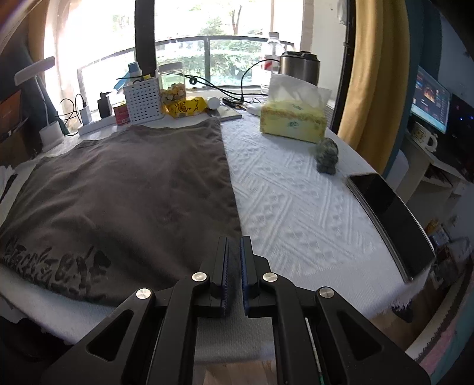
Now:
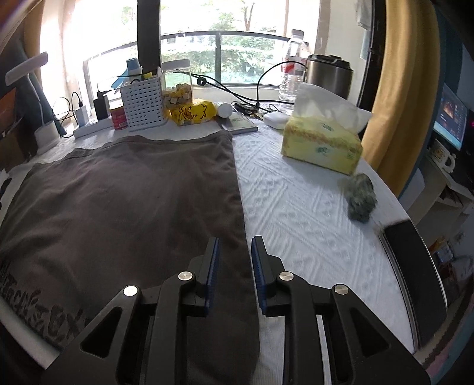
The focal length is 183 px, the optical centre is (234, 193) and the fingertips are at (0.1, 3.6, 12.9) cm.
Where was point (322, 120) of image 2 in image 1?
[293, 103]
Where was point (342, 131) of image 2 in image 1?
[310, 109]
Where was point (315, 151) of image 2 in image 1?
[287, 126]
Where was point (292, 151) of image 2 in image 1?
[268, 128]
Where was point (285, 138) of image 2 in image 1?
[262, 117]
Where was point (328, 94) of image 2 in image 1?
[295, 80]
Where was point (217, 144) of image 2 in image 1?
[207, 127]
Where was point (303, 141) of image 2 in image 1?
[276, 118]
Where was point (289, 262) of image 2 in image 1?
[265, 197]
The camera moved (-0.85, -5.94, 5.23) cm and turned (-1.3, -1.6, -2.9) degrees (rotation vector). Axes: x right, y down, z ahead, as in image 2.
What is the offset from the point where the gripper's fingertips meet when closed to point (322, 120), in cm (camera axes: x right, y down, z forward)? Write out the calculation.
In image 1: (293, 103)
Lens distortion: too large to triangulate
Estimated depth ≈ 23.4 cm
Right of the camera ≈ 13.1 cm
Down from the camera ≈ -10.8 cm
From the fingertips = (right, down, depth) - fingertips = (13.1, -10.8, 23.4) - (0.1, 3.6, 12.9) = (13.0, -14.4, 10.5) cm
Between the fingers? no
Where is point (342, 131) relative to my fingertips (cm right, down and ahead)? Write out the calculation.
In image 1: (310, 109)
Lens distortion: too large to triangulate
Estimated depth ≈ 22.3 cm
Right of the camera ≈ 15.7 cm
Down from the camera ≈ -9.0 cm
From the fingertips = (right, down, depth) - fingertips = (15.7, -9.0, 22.3) - (0.1, 3.6, 12.9) = (15.6, -12.6, 9.4) cm
Between the fingers? no
